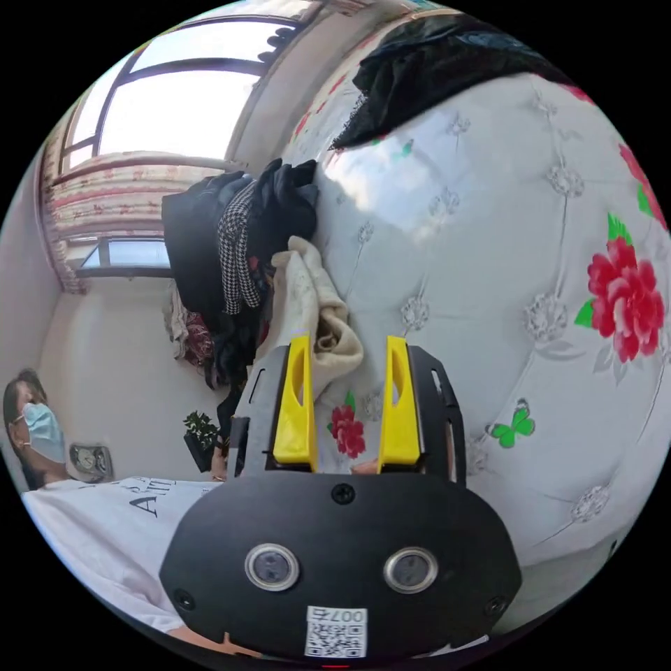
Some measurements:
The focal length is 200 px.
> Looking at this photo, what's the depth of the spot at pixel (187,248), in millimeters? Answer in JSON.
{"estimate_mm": 463}
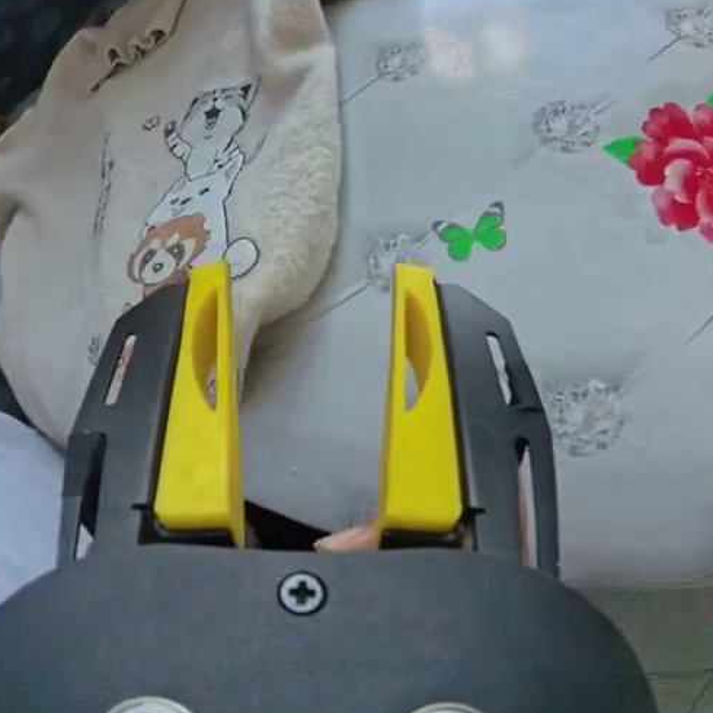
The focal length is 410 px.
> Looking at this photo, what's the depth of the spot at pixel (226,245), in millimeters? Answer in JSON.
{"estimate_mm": 310}
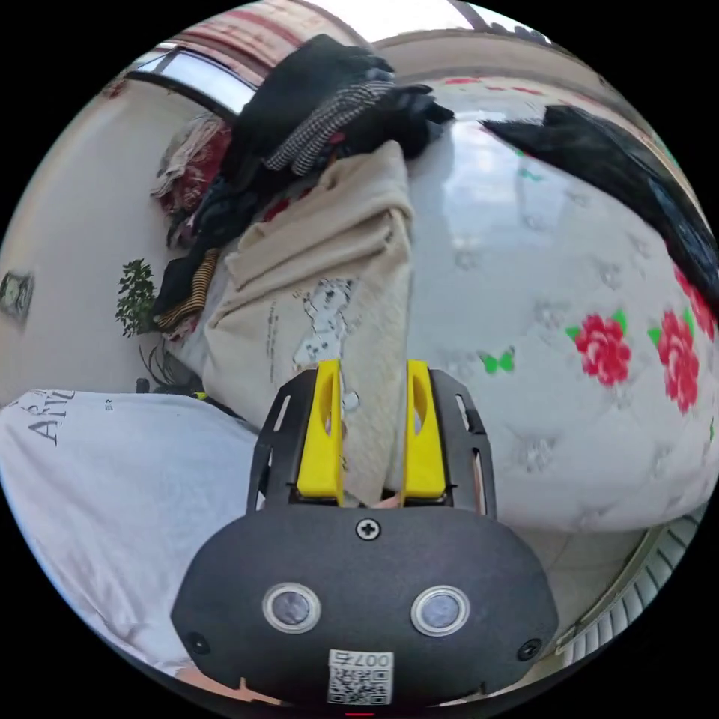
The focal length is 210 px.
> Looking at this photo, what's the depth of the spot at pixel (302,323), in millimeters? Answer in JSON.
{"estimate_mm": 402}
